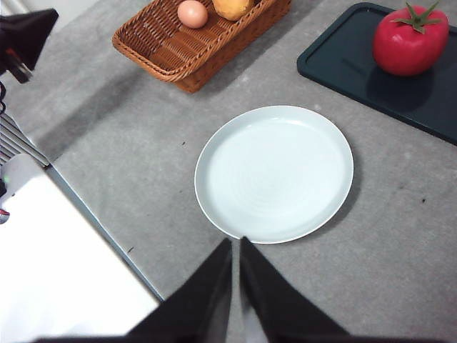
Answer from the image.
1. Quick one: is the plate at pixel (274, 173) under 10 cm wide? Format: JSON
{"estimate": false}
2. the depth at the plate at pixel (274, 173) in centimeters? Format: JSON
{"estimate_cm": 38.7}
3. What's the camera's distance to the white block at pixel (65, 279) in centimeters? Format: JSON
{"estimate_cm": 39.3}
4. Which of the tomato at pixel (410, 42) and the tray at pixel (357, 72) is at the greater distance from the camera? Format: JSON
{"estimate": "tray"}
